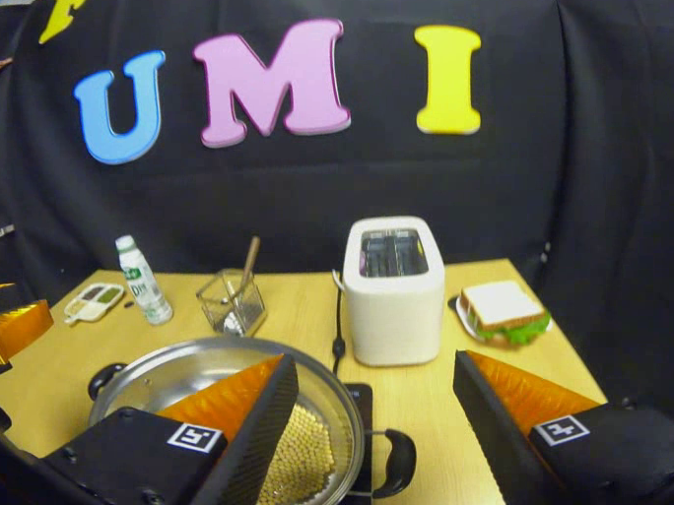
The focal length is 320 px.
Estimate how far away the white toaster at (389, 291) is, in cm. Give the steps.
Actual span ≈ 12.3 cm
Edges: (343, 291), (444, 291)
Span in pixels = 444 - 343 = 101 px
Distance from the camera = focal length * actual span / span in pixels = 320 * 12.3 / 101 = 39.0 cm
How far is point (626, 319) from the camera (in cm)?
64.4
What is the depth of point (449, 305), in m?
0.56
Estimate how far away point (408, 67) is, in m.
0.67
